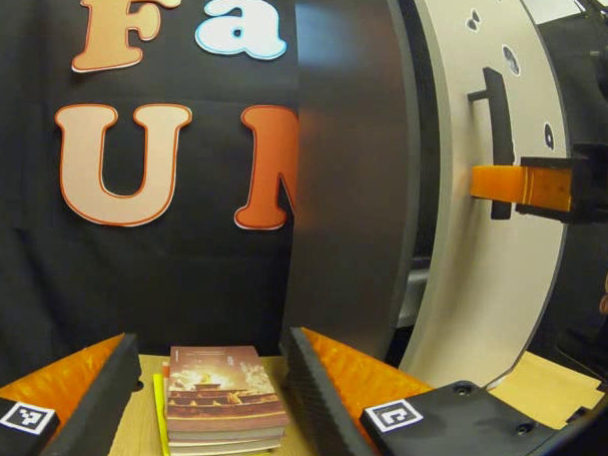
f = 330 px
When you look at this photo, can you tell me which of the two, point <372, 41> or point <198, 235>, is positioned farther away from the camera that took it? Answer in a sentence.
That would be point <198, 235>.
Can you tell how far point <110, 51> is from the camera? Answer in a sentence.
It's roughly 0.530 metres from the lens.
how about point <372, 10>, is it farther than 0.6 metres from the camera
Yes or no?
no
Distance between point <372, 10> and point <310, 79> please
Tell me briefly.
Estimated: 0.233 metres.
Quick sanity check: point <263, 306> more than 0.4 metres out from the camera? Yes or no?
yes
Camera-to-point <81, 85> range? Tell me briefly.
Depth: 0.520 metres.
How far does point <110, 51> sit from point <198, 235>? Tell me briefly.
Somewhere around 0.537 metres.
